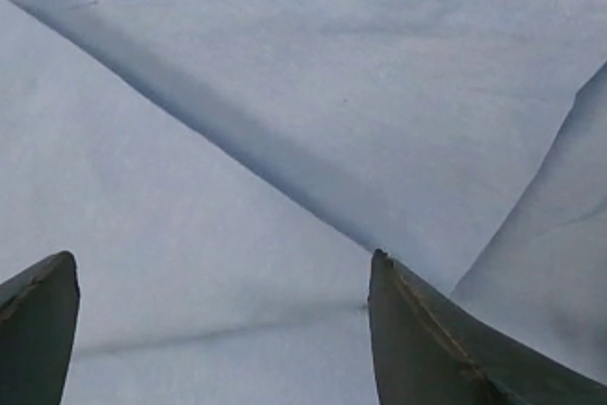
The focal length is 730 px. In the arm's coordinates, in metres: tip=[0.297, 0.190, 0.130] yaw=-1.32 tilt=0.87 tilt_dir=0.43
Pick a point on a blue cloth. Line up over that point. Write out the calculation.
Blue cloth: at (219, 58)
Where the gripper would land: (296, 230)
Gap right in the picture ~ -0.027 m
Gap up in the picture ~ 0.060 m
Picture right, in the arm's axes = (cos(yaw), sin(yaw)) = (cos(-1.32), sin(-1.32)) = (0.248, -0.969)
Picture up, in the arm's axes = (-sin(yaw), cos(yaw)) = (0.969, 0.248)
Move = gap right * picture right + gap up * picture up = -0.027 * (0.248, -0.969) + 0.060 * (0.969, 0.248) = (0.051, 0.041) m
Target = tip + move = (0.297, 0.190) + (0.051, 0.041) = (0.348, 0.231) m
Distance to move = sqrt(0.051**2 + 0.041**2) = 0.065 m
Lined up to begin with (within 0.02 m)? 0.065 >= 0.02, so no
